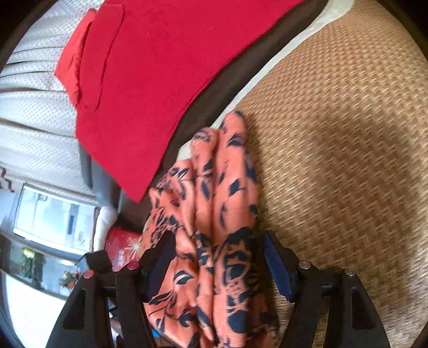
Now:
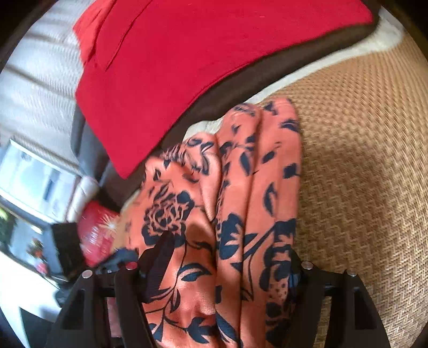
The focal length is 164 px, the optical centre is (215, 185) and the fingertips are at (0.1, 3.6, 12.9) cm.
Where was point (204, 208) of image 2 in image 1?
[185, 227]
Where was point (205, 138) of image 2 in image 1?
[181, 166]
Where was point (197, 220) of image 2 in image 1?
[181, 237]
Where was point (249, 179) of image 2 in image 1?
[210, 202]
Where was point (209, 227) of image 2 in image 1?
[190, 242]
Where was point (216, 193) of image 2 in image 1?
[193, 213]
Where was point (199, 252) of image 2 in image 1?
[186, 262]
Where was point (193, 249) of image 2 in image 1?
[181, 259]
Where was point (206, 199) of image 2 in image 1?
[185, 220]
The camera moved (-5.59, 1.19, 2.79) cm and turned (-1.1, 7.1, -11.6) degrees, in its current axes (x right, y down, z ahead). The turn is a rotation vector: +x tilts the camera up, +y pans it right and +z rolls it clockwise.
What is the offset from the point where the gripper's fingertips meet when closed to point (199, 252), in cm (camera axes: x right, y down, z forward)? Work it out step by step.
Same point in image 1: (186, 262)
Lens distortion: too large to triangulate
Depth ≈ 11.5 cm
Right of the camera ≈ -1.2 cm
Down from the camera ≈ 5.0 cm
From the fingertips = (right, down, depth) - fingertips = (-1.2, 5.0, 11.5) - (0.1, 3.6, 12.9) = (-1.3, 1.4, -1.4) cm
Between the fingers? yes
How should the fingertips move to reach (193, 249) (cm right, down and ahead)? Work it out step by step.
Same point in image 1: (181, 259)
Lens distortion: too large to triangulate
Depth ≈ 11.7 cm
Right of the camera ≈ -1.6 cm
Down from the camera ≈ 4.8 cm
From the fingertips = (right, down, depth) - fingertips = (-1.6, 4.8, 11.7) - (0.1, 3.6, 12.9) = (-1.7, 1.2, -1.2) cm
Between the fingers? yes
